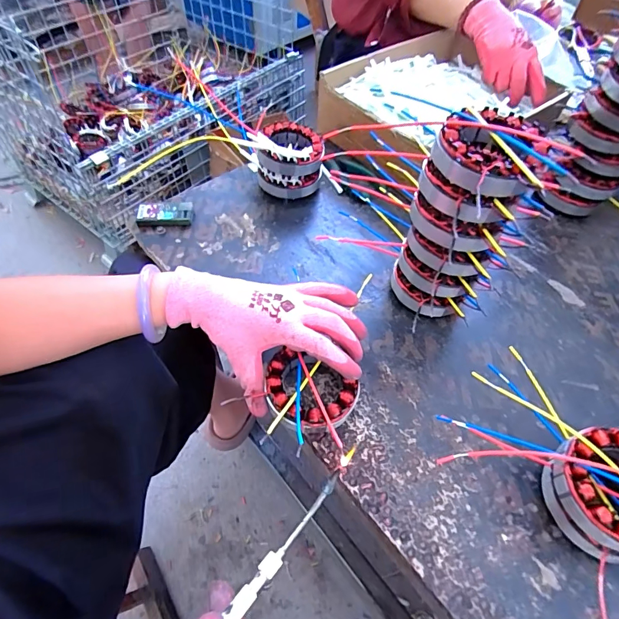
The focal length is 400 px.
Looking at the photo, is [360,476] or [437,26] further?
[437,26]

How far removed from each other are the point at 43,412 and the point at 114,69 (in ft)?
4.946

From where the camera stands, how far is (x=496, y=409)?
39.1 centimetres

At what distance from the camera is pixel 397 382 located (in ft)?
1.330

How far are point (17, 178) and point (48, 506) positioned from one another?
56.50 inches

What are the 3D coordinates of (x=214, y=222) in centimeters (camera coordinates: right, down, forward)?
(-12.3, -11.2, 51.7)

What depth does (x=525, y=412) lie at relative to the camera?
1.291ft

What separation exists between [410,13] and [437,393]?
65.8 centimetres

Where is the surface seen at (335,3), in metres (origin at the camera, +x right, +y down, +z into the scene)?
(0.064, -0.766, 1.000)

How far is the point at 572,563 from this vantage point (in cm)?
32.0

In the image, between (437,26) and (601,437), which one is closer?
(601,437)

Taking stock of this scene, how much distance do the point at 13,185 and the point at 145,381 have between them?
1.419 m

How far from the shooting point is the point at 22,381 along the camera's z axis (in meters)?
0.348

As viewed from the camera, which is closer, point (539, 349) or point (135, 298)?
point (135, 298)

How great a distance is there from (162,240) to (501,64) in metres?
0.550

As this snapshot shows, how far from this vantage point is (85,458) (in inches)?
15.00

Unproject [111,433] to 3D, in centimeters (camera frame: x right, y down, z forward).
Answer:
(-19.3, 12.1, 38.9)

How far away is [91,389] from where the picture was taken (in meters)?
0.361

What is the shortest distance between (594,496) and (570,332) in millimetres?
211

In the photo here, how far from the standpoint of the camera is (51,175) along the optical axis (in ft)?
3.756

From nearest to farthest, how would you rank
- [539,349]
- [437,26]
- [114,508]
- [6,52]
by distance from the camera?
1. [114,508]
2. [539,349]
3. [437,26]
4. [6,52]

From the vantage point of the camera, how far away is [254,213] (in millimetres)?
533

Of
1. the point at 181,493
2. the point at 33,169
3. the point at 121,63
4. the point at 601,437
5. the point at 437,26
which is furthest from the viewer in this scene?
the point at 121,63
